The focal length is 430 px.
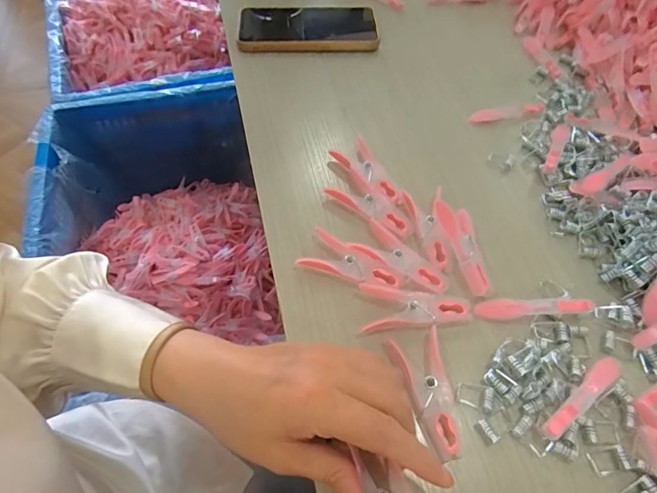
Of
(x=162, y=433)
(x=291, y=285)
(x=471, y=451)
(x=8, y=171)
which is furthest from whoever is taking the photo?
(x=8, y=171)

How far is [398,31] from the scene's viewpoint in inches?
19.90

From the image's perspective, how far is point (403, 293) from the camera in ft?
1.00

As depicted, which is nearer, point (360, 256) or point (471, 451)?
point (471, 451)

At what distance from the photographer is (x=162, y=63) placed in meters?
1.03

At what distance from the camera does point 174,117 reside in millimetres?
984

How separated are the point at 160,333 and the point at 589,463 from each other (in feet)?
0.90

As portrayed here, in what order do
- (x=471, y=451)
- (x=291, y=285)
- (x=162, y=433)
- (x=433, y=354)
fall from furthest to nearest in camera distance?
(x=162, y=433)
(x=291, y=285)
(x=433, y=354)
(x=471, y=451)

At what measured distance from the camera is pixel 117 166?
0.99m

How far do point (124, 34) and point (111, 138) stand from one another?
269 mm

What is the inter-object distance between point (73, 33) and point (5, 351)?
1.05 meters

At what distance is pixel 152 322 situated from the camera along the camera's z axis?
0.28 metres

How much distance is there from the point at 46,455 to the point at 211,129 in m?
0.89

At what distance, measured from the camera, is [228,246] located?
2.825ft

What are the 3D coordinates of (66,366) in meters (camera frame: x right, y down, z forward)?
(-0.170, 0.078, 0.280)

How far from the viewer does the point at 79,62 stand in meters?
1.03

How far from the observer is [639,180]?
35.1 centimetres

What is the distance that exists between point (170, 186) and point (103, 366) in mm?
881

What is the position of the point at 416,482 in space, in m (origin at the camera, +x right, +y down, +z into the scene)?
(0.051, 0.138, 0.252)

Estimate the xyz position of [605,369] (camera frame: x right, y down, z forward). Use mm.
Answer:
(183, 81, 285)

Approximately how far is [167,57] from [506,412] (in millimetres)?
1068

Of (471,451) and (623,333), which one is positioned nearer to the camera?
(471,451)
